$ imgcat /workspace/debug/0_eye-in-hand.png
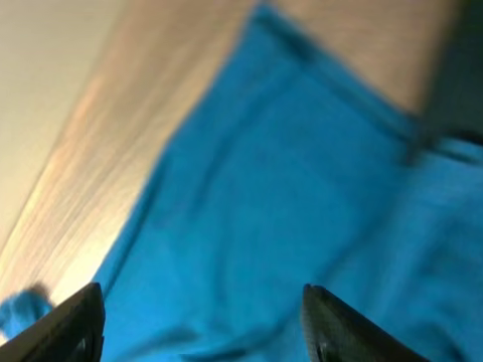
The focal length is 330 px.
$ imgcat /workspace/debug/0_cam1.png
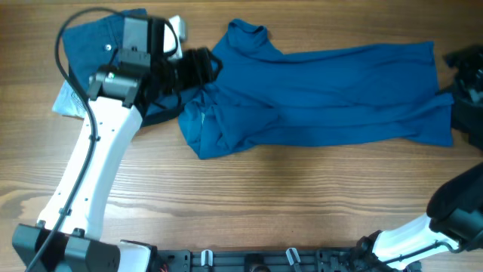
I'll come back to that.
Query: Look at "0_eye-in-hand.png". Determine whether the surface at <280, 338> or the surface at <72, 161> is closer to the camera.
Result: The surface at <280, 338>
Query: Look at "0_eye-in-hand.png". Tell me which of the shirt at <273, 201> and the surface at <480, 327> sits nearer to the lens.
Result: The surface at <480, 327>
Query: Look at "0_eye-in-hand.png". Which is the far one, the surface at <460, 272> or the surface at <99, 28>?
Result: The surface at <99, 28>
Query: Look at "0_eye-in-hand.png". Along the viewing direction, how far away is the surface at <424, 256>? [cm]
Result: About 23.8 centimeters
